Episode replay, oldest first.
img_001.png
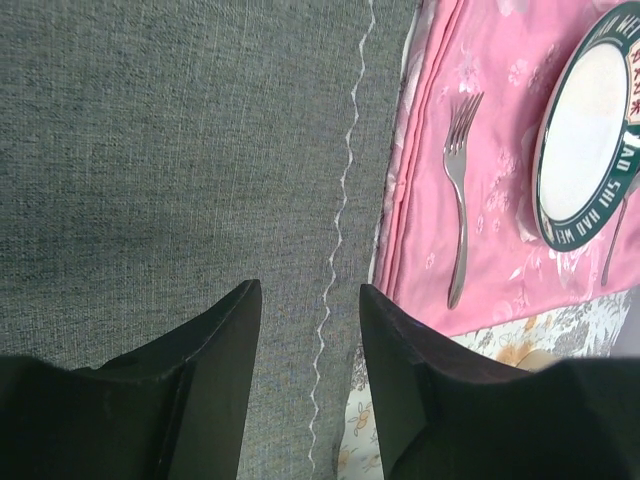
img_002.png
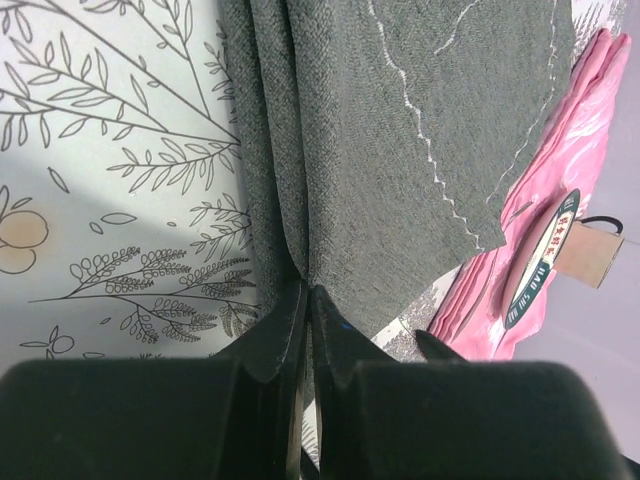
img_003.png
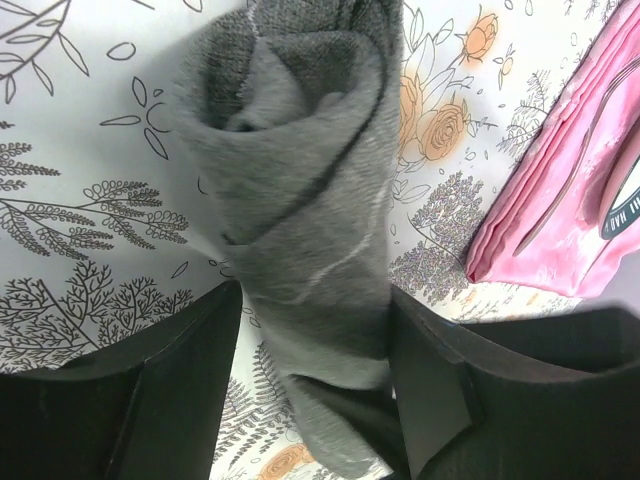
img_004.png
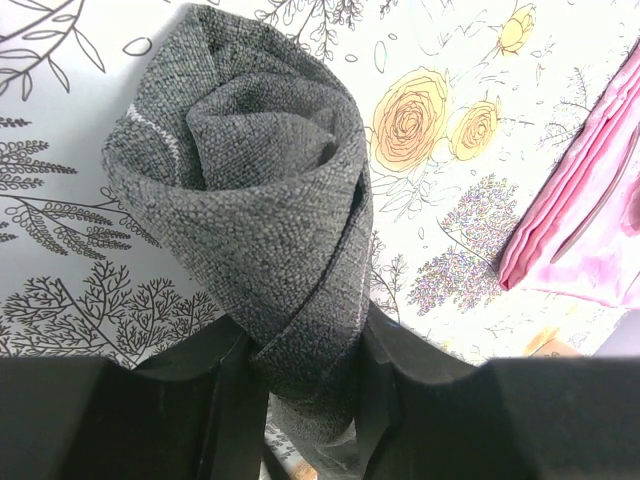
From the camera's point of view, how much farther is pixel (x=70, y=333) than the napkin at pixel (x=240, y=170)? 1.0 in
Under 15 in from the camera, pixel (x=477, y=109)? yes
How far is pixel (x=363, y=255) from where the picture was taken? 3.7 in
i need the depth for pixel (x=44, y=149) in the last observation 3.5 in
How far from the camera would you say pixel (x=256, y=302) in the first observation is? 5.7 in
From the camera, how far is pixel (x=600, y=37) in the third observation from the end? 14.0 in
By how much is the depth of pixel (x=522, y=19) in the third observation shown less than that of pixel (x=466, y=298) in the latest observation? 3.4 in
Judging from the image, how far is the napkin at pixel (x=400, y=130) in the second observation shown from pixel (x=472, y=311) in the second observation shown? 11.4 in
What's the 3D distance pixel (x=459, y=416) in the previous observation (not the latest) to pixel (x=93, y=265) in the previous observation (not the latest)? 4.0 in
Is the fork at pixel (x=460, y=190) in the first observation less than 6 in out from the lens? no
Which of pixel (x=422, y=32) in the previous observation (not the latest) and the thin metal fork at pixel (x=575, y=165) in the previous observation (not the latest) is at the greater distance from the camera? the thin metal fork at pixel (x=575, y=165) in the previous observation (not the latest)
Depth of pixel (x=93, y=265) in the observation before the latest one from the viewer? 4.4 in
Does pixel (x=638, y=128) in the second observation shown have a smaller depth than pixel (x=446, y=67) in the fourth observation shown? no
